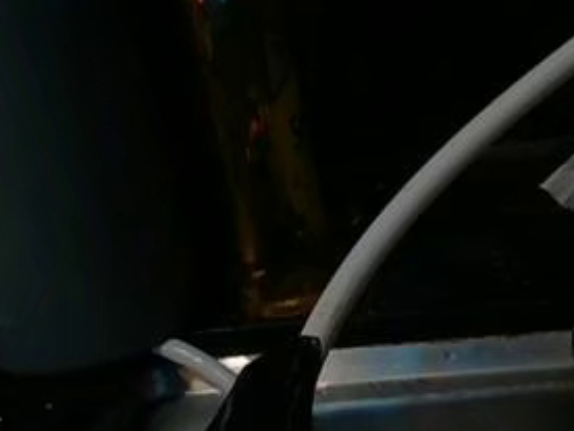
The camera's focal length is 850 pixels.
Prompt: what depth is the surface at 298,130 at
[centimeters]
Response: 40.7 centimeters

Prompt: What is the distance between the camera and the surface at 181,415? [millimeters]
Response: 405 millimeters

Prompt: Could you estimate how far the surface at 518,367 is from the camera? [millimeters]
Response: 378 millimeters

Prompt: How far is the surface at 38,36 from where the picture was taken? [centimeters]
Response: 36.3 centimeters

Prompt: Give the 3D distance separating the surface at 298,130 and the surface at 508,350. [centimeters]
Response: 14.6 centimeters

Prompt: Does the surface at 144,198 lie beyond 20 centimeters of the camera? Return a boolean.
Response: true

